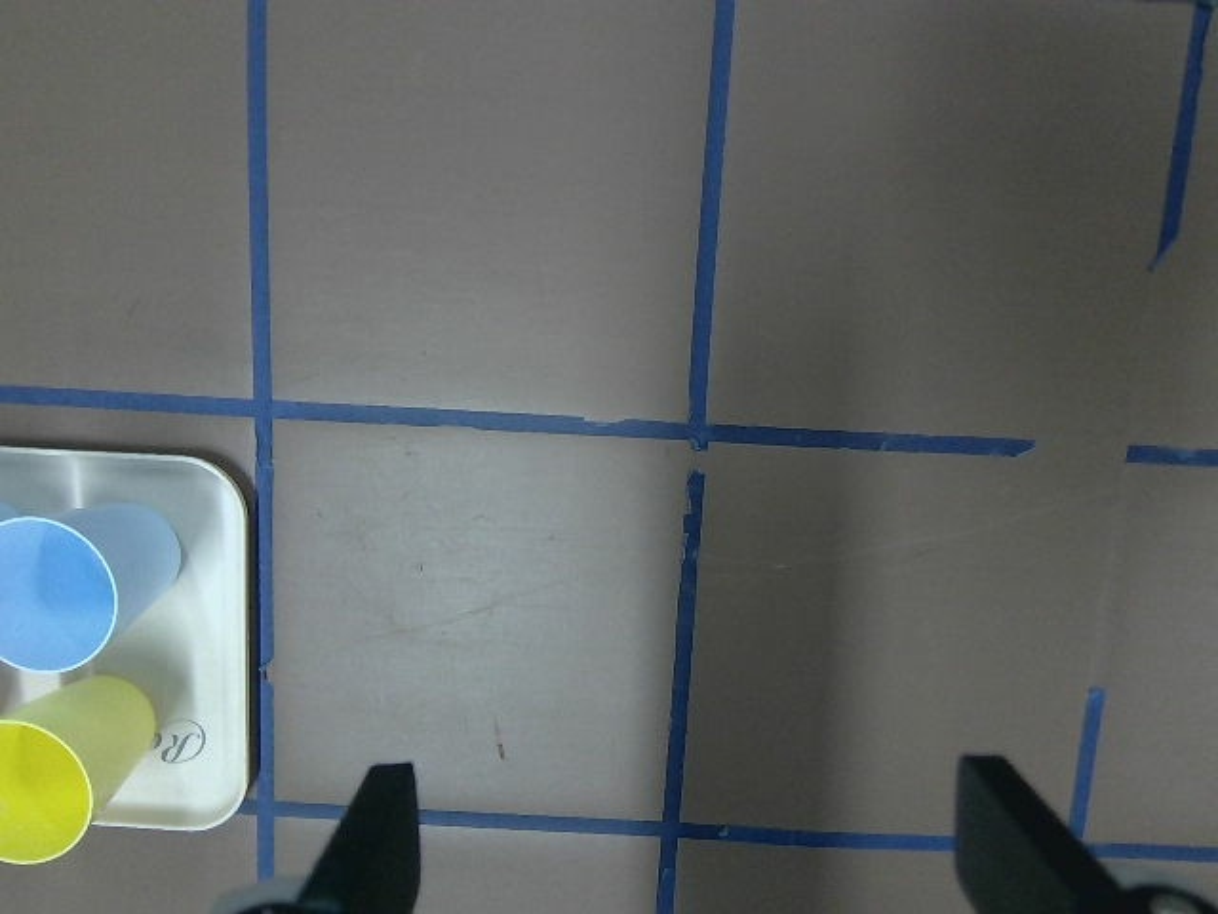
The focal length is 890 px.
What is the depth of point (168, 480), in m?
0.482
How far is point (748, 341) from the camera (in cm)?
47.2
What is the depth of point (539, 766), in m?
0.520
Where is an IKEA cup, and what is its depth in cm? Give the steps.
Position in the image: (61, 595)
Endpoints: (90, 507), (90, 659)
Span in pixels = 659 − 507 = 152 px
Real span ≈ 7.4 cm
Depth = focal length × real span / span in pixels = 890 × 7.4 / 152 = 43.3 cm
